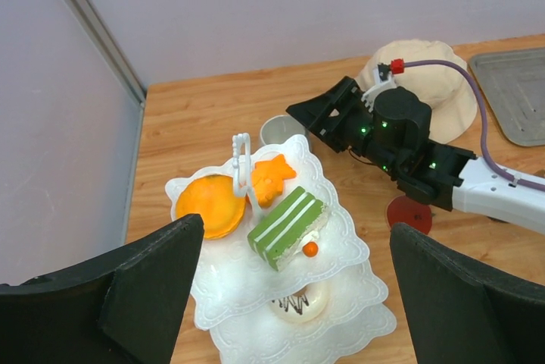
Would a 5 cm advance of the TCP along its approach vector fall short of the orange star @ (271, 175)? yes
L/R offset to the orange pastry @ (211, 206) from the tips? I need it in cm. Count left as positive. +7.3
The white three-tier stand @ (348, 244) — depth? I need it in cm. 27.5
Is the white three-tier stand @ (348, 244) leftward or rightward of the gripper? right
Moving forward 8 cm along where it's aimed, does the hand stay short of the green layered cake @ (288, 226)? no
